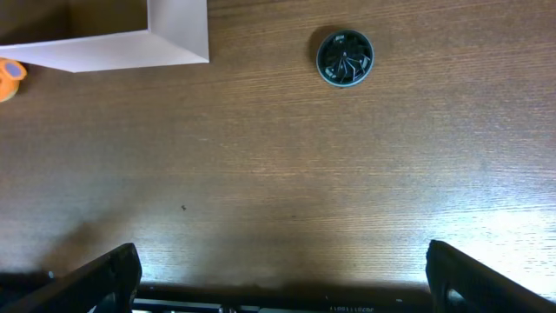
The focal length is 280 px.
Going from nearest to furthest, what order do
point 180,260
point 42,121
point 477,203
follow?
point 477,203 → point 180,260 → point 42,121

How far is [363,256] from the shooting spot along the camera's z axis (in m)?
0.302

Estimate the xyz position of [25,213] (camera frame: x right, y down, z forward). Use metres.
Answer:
(-0.356, 0.082, 0.397)

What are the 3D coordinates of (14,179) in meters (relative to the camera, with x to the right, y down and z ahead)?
(-0.370, 0.034, 0.395)

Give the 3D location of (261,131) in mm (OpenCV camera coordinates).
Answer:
(-16, -26, 312)

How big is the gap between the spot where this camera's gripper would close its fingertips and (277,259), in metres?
0.244

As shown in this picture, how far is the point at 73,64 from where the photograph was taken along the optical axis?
29.6 cm

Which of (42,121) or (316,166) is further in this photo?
(42,121)

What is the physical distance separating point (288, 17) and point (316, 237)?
0.778 feet

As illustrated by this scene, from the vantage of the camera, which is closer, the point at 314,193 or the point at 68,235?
the point at 314,193

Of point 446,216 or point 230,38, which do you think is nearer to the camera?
point 446,216

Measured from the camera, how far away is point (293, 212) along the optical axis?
314mm

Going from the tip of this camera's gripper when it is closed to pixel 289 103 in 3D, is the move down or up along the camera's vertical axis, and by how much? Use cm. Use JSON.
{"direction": "up", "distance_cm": 9.1}

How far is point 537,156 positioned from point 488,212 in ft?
0.216

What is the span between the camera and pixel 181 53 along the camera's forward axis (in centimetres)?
27.2

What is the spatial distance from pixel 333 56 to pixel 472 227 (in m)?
0.217

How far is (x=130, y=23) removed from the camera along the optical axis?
329mm

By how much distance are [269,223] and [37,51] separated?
0.273 metres

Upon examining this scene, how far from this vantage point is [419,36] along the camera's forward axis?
269mm

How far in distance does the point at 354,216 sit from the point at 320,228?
4.0cm

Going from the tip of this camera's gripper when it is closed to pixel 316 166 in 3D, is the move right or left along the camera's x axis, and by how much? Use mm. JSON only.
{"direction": "right", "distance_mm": 44}

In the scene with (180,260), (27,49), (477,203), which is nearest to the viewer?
(27,49)

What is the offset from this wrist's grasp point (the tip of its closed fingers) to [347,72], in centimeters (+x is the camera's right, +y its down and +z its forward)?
(6.8, -11.3, 16.9)

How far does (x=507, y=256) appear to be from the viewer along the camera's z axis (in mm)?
273

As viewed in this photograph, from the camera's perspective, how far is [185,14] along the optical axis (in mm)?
264

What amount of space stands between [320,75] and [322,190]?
0.122 metres

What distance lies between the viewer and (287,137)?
1.007 feet
